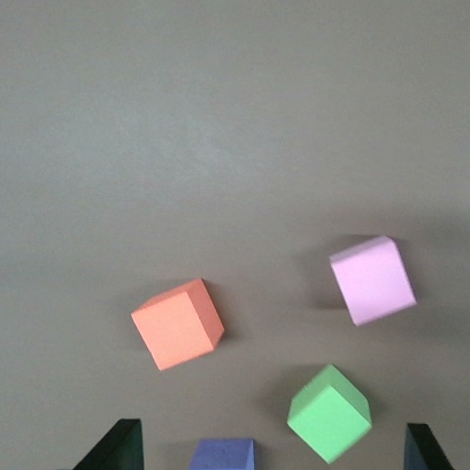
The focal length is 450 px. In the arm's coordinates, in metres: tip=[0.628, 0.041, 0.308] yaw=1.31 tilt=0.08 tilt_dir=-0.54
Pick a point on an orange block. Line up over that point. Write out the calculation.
Orange block: at (179, 326)
Where the gripper would land: (299, 287)
Gap right in the image ≈ -0.113 m
Gap up in the image ≈ -0.025 m
Image right, in the arm's axes = (cos(yaw), sin(yaw)) = (cos(1.31), sin(1.31)) = (0.258, 0.966)
Image up, in the arm's axes = (-sin(yaw), cos(yaw)) = (-0.966, 0.258)
Move = gap right * image right + gap up * image up = -0.113 * (0.258, 0.966) + (-0.025) * (-0.966, 0.258) = (-0.005, -0.116) m
Goal = tip + move = (0.628, 0.041) + (-0.005, -0.116) = (0.623, -0.075) m
Distance to move = sqrt((-0.005)^2 + (-0.116)^2) = 0.116 m
Lined up already (within 0.02 m)? 0.116 >= 0.02, so no
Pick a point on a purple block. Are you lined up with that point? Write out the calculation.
Purple block: at (371, 277)
Where the gripper would land: (299, 287)
Gap right in the image ≈ 0.069 m
Gap up in the image ≈ 0.020 m
Image right, in the arm's axes = (cos(yaw), sin(yaw)) = (cos(1.31), sin(1.31)) = (0.258, 0.966)
Image up, in the arm's axes = (-sin(yaw), cos(yaw)) = (-0.966, 0.258)
Move = gap right * image right + gap up * image up = 0.069 * (0.258, 0.966) + 0.020 * (-0.966, 0.258) = (-0.002, 0.072) m
Goal = tip + move = (0.628, 0.041) + (-0.002, 0.072) = (0.626, 0.113) m
Distance to move = sqrt((-0.002)^2 + 0.072^2) = 0.072 m
Lined up (within 0.02 m)? 0.072 >= 0.02, so no
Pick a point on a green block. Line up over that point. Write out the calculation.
Green block: at (328, 413)
Where the gripper would land: (299, 287)
Gap right in the image ≈ 0.027 m
Gap up in the image ≈ -0.117 m
Image right, in the arm's axes = (cos(yaw), sin(yaw)) = (cos(1.31), sin(1.31)) = (0.258, 0.966)
Image up, in the arm's axes = (-sin(yaw), cos(yaw)) = (-0.966, 0.258)
Move = gap right * image right + gap up * image up = 0.027 * (0.258, 0.966) + (-0.117) * (-0.966, 0.258) = (0.120, -0.004) m
Goal = tip + move = (0.628, 0.041) + (0.120, -0.004) = (0.748, 0.037) m
Distance to move = sqrt(0.120^2 + (-0.004)^2) = 0.120 m
Lined up already (within 0.02 m)? 0.120 >= 0.02, so no
